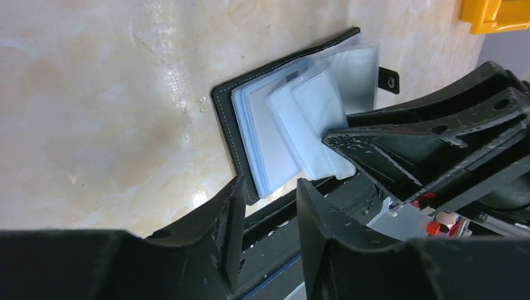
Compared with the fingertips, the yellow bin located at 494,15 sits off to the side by 30.3 cm right.
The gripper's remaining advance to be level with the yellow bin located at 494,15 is 29.1 cm.
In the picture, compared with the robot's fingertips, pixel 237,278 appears lower.
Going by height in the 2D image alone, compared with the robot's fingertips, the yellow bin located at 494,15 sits higher.
